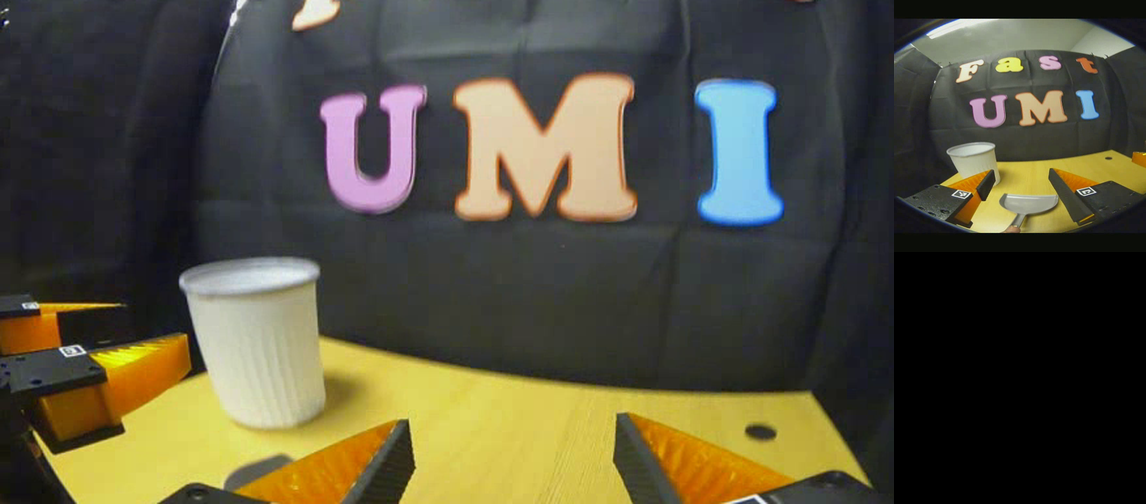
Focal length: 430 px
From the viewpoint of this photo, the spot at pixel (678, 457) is 0.092 m away.
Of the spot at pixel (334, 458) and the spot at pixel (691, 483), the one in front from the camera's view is the spot at pixel (691, 483).
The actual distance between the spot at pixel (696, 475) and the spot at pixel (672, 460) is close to 0.011 m.
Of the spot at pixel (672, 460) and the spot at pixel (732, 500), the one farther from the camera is the spot at pixel (672, 460).
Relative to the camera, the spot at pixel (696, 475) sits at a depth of 0.081 m.
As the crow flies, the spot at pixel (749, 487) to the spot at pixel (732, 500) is 0.008 m.
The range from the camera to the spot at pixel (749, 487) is 0.067 m.
